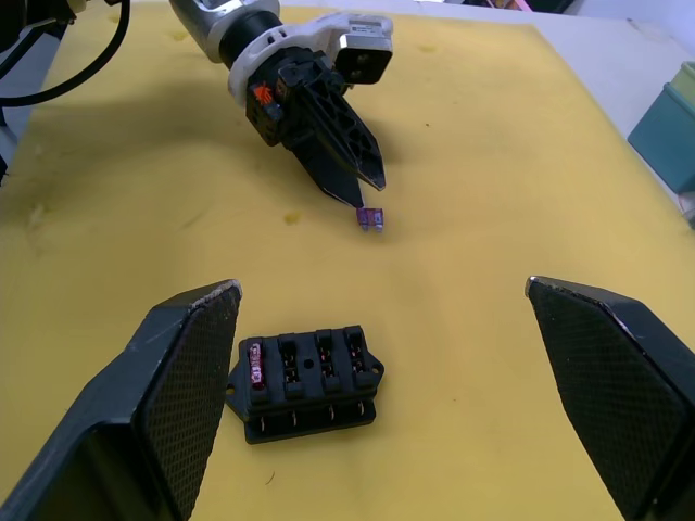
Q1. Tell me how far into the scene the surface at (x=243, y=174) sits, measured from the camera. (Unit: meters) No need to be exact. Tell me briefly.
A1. The estimated depth of the surface at (x=243, y=174) from the camera is 0.31m.

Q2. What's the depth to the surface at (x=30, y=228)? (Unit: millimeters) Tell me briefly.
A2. The surface at (x=30, y=228) sits 253mm from the camera.

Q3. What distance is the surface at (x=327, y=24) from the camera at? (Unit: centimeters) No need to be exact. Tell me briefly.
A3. In camera coordinates, the surface at (x=327, y=24) has a depth of 28cm.

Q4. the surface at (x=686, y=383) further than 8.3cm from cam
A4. No.

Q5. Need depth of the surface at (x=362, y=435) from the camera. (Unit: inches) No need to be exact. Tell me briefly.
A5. The surface at (x=362, y=435) sits 8in from the camera.

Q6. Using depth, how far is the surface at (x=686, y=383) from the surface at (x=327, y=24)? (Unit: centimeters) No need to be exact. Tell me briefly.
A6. The 3D distance between the surface at (x=686, y=383) and the surface at (x=327, y=24) comes to 29cm.

